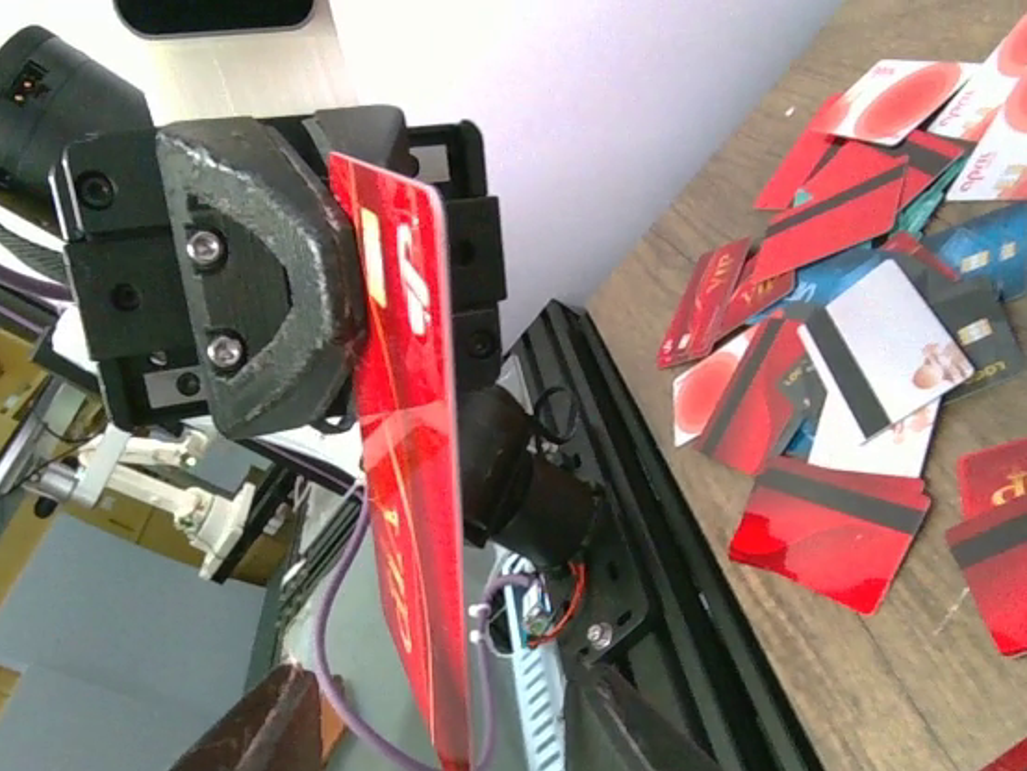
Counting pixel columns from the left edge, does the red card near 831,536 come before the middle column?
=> no
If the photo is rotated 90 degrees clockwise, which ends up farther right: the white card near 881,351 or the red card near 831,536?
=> the white card
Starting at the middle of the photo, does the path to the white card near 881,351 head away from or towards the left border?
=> away from
